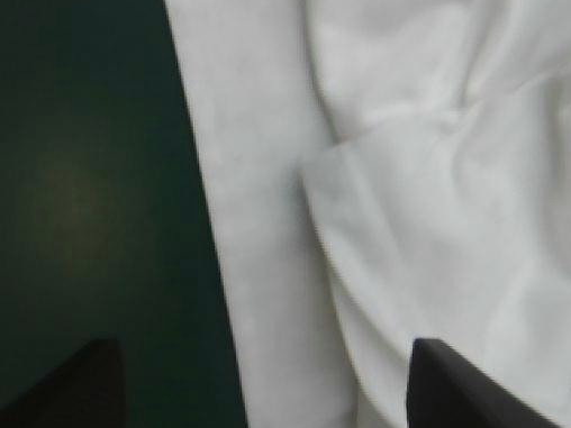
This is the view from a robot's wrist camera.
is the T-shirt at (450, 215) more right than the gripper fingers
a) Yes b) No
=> a
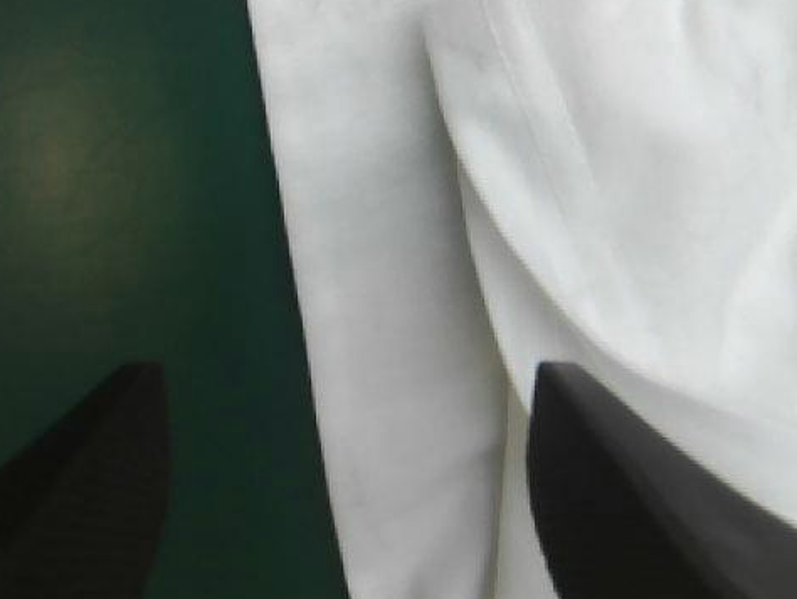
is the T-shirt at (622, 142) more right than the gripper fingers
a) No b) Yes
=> b
